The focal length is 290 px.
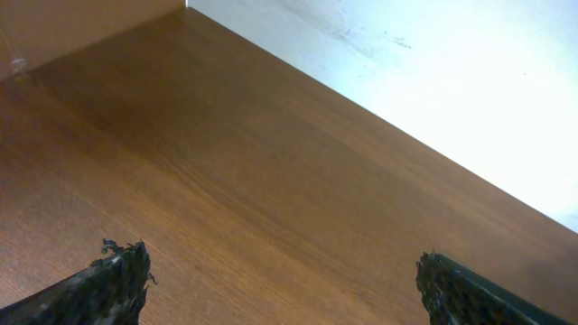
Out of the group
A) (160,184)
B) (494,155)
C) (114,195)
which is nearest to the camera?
(114,195)

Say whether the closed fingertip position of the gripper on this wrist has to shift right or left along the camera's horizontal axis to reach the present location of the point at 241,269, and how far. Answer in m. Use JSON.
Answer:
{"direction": "left", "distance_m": 0.065}

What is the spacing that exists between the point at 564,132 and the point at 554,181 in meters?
0.120

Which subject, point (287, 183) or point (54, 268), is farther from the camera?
point (287, 183)

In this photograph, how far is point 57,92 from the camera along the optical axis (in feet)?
1.580

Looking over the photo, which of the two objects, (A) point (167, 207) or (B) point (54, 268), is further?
(A) point (167, 207)

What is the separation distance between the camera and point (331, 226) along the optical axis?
48.3 cm

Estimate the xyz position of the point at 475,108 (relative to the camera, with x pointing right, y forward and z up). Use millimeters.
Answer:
(378, 592, 110)

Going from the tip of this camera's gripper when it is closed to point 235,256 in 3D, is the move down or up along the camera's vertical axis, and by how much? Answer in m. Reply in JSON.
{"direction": "down", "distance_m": 0.097}

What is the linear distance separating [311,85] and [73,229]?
0.536m

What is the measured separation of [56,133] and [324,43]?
1.739 feet

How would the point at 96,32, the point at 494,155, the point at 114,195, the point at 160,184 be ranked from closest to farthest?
the point at 114,195 < the point at 160,184 < the point at 96,32 < the point at 494,155

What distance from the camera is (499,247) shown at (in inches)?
22.22

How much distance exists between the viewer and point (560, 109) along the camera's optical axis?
526mm

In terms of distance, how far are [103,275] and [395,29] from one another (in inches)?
24.73

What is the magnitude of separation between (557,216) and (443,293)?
2.608 feet

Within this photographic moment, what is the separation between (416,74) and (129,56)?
0.583 m

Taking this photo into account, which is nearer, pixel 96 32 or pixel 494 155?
pixel 96 32

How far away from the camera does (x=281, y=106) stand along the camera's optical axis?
622 millimetres

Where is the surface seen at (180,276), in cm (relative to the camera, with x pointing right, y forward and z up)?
(-14.0, 37.2, -14.5)

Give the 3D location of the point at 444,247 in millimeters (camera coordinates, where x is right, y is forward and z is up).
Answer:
(280, 525, -153)

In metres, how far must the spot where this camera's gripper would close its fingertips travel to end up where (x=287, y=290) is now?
0.337

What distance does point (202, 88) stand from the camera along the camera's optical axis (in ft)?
1.927

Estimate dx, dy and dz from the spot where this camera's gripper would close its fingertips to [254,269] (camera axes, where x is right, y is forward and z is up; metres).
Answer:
(-0.048, 0.310, -0.114)

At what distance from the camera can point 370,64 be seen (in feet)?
2.087

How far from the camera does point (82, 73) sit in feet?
1.707

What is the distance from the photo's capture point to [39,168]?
1.315ft
